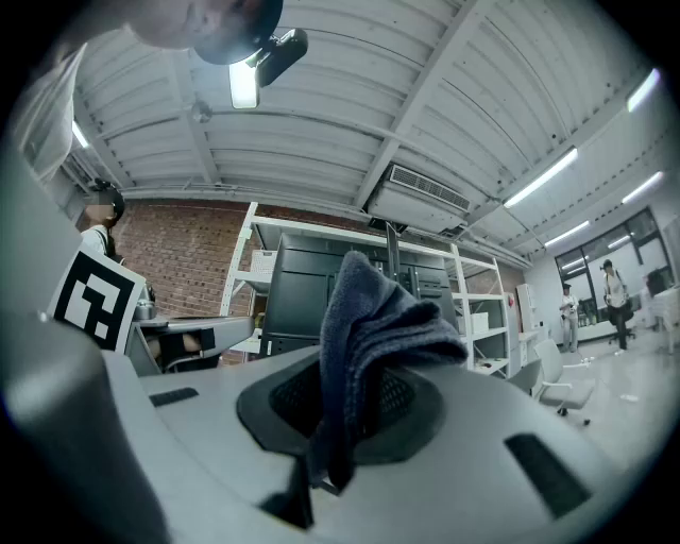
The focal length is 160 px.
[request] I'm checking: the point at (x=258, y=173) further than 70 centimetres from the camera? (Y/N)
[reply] Y
